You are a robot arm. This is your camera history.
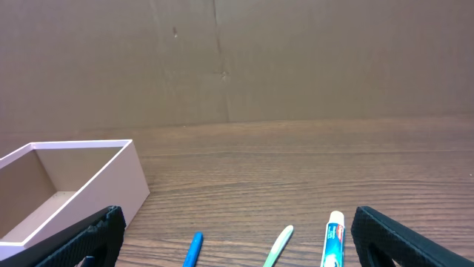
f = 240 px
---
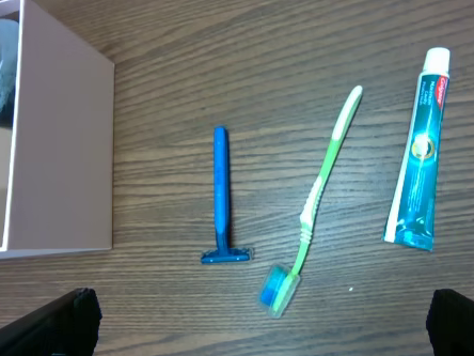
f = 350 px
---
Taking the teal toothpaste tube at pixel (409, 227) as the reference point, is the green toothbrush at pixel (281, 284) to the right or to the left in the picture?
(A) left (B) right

A

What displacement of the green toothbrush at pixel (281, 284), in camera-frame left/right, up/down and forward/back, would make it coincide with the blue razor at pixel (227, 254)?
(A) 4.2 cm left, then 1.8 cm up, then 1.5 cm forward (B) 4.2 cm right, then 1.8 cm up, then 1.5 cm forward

A

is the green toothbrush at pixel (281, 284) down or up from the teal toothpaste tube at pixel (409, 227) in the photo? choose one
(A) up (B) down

B

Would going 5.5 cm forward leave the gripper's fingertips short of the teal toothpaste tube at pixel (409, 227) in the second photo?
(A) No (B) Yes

B

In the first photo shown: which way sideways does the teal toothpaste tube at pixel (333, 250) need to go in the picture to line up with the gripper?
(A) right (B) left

B

